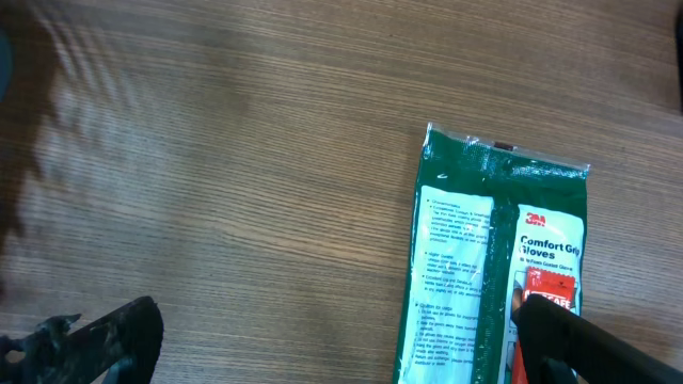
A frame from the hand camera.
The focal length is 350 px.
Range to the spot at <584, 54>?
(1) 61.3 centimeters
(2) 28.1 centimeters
2
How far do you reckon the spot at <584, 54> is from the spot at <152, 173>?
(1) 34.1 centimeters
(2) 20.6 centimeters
1
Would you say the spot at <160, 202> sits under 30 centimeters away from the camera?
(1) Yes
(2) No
1
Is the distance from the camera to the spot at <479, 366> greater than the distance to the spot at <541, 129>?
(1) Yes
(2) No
2
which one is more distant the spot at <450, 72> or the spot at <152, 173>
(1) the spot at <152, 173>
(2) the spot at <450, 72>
2
